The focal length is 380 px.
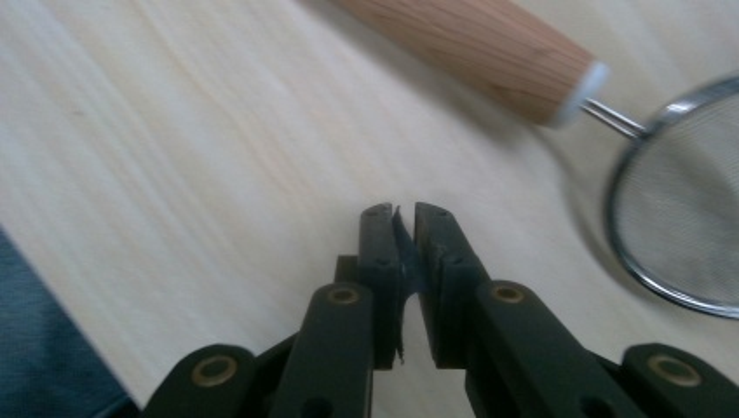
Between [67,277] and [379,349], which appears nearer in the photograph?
[379,349]

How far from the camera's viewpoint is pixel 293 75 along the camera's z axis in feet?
0.405

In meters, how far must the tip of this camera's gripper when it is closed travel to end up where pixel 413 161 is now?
0.027

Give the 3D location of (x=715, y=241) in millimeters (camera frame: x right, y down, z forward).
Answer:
(116, 11, 125)

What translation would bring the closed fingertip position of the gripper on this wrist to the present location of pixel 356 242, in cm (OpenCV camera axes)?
(-1.3, 0.5, 1.3)

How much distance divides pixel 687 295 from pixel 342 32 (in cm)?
14.4

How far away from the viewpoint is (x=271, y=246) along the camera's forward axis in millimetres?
125

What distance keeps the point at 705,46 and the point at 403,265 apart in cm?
13.0

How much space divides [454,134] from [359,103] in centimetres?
3.3

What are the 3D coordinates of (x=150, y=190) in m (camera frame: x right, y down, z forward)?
(-0.071, -0.006, 0.123)

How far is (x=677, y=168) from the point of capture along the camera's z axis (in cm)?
12.6

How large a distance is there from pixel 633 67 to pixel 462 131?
0.203 feet

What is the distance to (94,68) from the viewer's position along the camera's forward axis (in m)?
0.123

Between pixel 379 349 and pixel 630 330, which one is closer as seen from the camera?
pixel 379 349

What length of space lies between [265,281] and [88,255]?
0.059 meters

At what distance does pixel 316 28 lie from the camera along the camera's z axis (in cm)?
12.4

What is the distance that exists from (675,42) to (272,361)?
15.7 centimetres

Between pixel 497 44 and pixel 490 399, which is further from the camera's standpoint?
pixel 497 44

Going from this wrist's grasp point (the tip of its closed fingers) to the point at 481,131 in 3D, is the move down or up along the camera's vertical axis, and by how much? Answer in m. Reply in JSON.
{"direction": "up", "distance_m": 0.032}

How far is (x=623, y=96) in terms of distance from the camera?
0.126 meters

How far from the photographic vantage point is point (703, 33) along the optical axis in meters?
0.126

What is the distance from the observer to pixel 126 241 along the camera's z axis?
0.124 meters

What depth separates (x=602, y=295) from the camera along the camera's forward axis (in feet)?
0.421

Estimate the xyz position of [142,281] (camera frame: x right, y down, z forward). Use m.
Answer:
(-0.075, 0.024, 0.124)

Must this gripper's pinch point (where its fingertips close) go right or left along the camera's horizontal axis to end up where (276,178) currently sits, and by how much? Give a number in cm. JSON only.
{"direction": "left", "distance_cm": 3.9}
